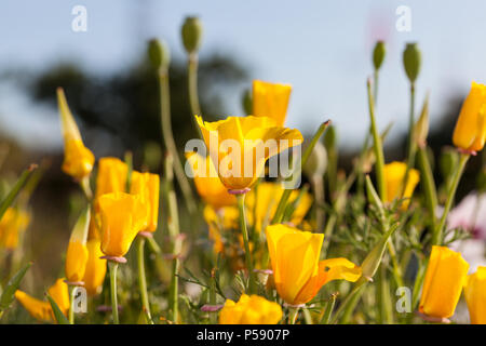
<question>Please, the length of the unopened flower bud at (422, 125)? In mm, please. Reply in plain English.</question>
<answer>The longest measurement of the unopened flower bud at (422, 125) is around 30 mm.</answer>
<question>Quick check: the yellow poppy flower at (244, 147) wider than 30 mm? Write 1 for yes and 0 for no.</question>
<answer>1</answer>
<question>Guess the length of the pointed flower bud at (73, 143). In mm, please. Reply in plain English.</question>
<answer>The estimate for the length of the pointed flower bud at (73, 143) is 52 mm.</answer>
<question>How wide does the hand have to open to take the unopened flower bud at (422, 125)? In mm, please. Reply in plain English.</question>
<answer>The estimated width of the unopened flower bud at (422, 125) is 8 mm.</answer>
